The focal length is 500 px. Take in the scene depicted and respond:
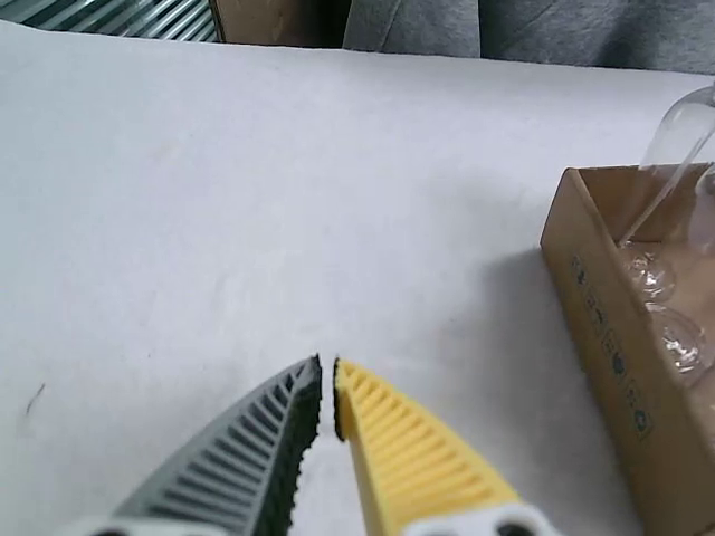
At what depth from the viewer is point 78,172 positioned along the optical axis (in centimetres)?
34.4

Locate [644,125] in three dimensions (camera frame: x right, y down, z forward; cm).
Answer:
(20.1, -10.1, 35.8)

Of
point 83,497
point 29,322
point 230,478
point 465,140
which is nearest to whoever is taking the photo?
point 230,478

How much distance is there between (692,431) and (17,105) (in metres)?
0.478

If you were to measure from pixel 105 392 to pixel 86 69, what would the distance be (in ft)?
1.059

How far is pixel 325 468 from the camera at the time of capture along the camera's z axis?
20.7cm

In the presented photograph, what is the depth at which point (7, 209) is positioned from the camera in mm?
317

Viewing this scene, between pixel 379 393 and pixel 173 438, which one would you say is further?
pixel 173 438

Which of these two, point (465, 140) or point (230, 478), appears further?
point (465, 140)

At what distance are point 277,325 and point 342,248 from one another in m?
0.063

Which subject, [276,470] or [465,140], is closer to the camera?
[276,470]

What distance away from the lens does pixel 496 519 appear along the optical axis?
82 millimetres

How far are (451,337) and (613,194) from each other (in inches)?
4.07

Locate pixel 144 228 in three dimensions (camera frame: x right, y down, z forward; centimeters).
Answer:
(-13.1, -2.5, 30.9)

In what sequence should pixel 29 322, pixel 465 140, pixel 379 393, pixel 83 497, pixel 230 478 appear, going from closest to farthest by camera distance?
pixel 230 478 < pixel 379 393 < pixel 83 497 < pixel 29 322 < pixel 465 140

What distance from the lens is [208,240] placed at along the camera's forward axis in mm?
302

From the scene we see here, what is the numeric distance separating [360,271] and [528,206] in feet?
0.381

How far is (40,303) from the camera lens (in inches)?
10.58

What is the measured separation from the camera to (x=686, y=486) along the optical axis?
0.519ft

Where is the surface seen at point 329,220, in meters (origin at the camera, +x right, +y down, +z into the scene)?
(-0.019, -0.030, 0.311)

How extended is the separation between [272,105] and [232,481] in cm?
34.8

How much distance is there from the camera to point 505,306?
0.262m

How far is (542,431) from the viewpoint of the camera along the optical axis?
216 millimetres
